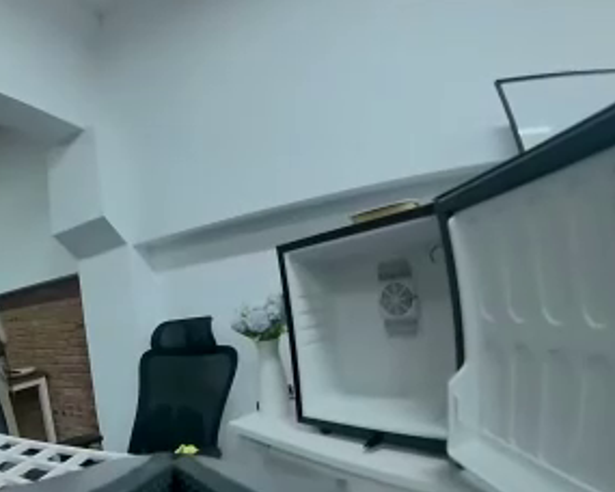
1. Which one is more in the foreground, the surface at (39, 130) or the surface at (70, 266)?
Closer: the surface at (39, 130)
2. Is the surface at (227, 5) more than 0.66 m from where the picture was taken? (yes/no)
Yes
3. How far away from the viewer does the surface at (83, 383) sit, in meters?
Its depth is about 1.58 m.
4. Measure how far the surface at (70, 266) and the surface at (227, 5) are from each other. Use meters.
Approximately 1.71 m.
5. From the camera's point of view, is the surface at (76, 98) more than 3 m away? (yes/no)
No
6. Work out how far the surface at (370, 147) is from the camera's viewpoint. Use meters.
The camera is 1.32 m from the surface at (370, 147).
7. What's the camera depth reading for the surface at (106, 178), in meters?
Roughly 1.36 m from the viewpoint.
